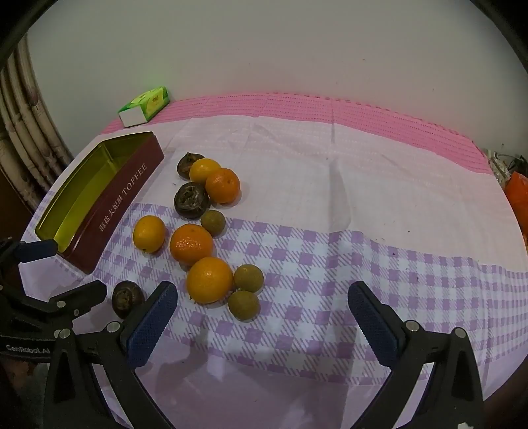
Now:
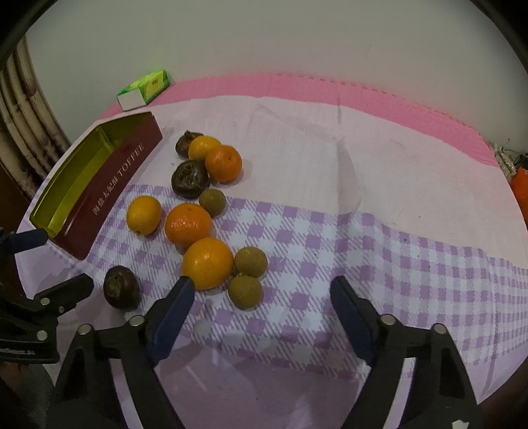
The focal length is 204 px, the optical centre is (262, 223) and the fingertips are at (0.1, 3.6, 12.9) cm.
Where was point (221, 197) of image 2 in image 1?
[221, 218]
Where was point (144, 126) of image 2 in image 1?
[146, 146]
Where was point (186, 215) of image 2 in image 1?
[190, 236]
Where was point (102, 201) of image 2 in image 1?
[108, 218]
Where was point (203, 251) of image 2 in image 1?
[205, 268]
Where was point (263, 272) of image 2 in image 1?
[260, 287]
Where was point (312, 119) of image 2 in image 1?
[307, 139]
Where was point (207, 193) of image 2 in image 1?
[207, 214]
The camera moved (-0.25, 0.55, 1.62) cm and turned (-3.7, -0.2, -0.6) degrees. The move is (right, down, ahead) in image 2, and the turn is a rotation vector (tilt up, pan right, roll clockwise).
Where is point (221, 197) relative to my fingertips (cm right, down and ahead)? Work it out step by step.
Same point in image 1: (221, 218)
Lens distortion: small
Without the rotation = (221, 218) rotated by (3.7, 0.2, 0.6) degrees = (222, 204)
Parallax in y = 204 - 197 = 7 px, too small to triangulate
Depth ~ 17.8 cm
Right of the camera ~ -3.7 cm
Down from the camera ~ -2.4 cm
Offset = (right, down, depth) - fingertips = (-3.7, -2.4, 17.8) - (0.1, 3.6, 12.9) = (-3.8, -6.0, 4.9) cm
Between the fingers? no
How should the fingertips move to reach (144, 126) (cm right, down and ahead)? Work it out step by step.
Same point in image 1: (146, 146)
Lens distortion: too large to triangulate
Depth ~ 23.1 cm
Right of the camera ~ -16.9 cm
Down from the camera ~ -13.9 cm
Offset = (right, down, depth) - fingertips = (-16.9, -13.9, 23.1) - (0.1, 3.6, 12.9) = (-17.0, -17.5, 10.2) cm
Between the fingers? no
